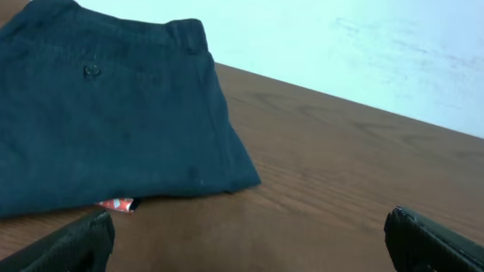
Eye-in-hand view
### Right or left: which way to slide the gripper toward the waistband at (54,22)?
left

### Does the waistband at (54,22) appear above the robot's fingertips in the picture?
yes

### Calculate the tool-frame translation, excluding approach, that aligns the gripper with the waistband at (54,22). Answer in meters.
left: 0.213 / up: 0.032

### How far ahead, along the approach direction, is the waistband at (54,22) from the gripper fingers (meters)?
0.254

